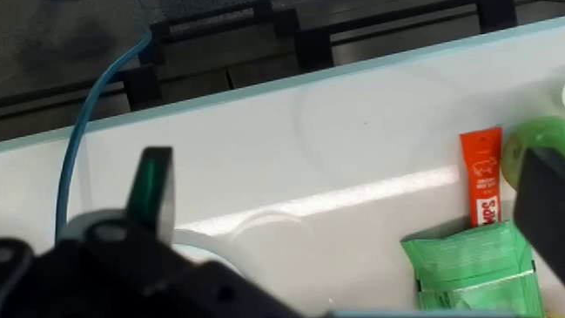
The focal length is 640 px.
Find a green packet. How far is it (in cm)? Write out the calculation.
Position in the image: (474, 267)
Edges: (418, 289), (534, 267)
Size in pixels = √((534 − 418)² + (289 − 267)²) = 118 px
Physical size ≈ 9.4 cm
Depth = focal length × physical size / size in pixels = 640 × 9.4 / 118 = 51.0 cm
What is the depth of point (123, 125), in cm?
52.0
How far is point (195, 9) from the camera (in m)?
1.328
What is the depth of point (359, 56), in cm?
66.3
